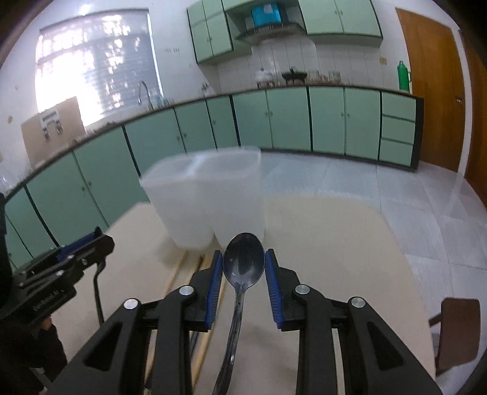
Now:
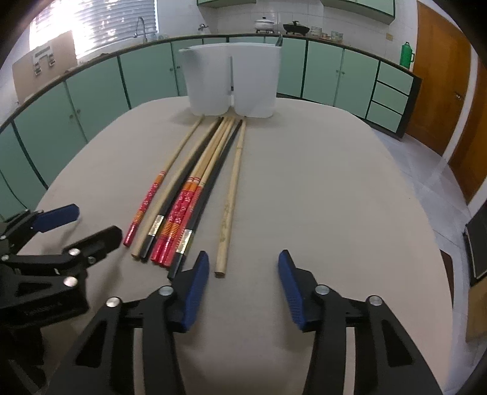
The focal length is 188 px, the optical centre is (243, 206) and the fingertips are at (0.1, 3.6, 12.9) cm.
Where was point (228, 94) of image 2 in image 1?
[207, 225]
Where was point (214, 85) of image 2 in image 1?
[189, 220]
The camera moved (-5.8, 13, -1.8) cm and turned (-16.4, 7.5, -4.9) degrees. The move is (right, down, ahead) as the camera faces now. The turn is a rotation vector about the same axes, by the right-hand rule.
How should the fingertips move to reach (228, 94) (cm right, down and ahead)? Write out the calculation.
Match in image 1: (207, 225)
Lens distortion: too large to triangulate
Depth by eye ≈ 25.9 cm
Right of the camera ≈ -2.5 cm
Down from the camera ≈ -18.0 cm
Offset = (right, down, depth) - fingertips = (-2.5, -18.0, 25.9) - (0.1, 3.6, 12.9) = (-2.6, -21.6, 13.0) cm
Between the fingers? no
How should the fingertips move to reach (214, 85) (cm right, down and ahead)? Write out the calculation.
Match in image 1: (189, 220)
Lens distortion: too large to triangulate
Depth by eye ≈ 23.8 cm
Right of the camera ≈ -4.4 cm
Down from the camera ≈ -18.4 cm
Offset = (right, down, depth) - fingertips = (-4.4, -18.4, 23.8) - (0.1, 3.6, 12.9) = (-4.5, -22.0, 10.9) cm
Between the fingers? no
